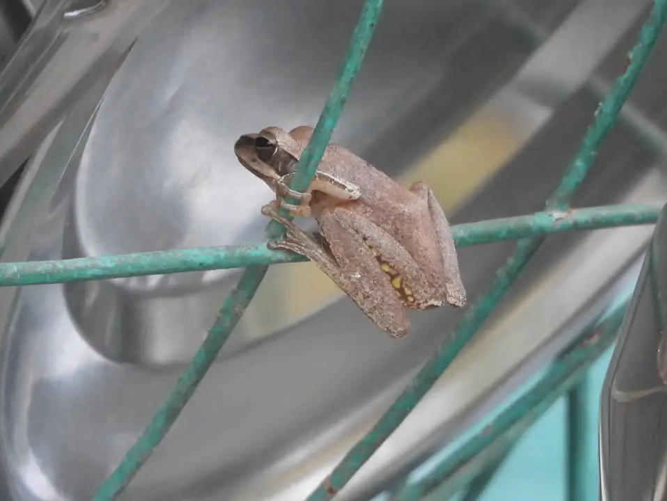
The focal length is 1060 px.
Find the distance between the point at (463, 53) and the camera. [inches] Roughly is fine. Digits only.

10

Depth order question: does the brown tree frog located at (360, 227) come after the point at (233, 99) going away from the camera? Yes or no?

no

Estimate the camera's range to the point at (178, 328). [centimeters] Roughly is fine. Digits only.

25

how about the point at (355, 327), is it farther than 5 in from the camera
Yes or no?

yes

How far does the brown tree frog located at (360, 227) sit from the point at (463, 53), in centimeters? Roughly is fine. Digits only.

9

